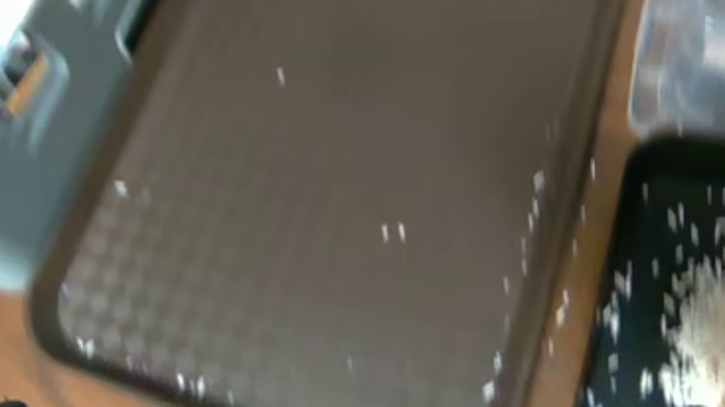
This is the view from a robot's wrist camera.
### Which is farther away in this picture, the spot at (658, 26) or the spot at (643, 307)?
The spot at (658, 26) sits farther back.

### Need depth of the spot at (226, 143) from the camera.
Roughly 415 millimetres.

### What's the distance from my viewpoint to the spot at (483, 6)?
417 millimetres, roughly.

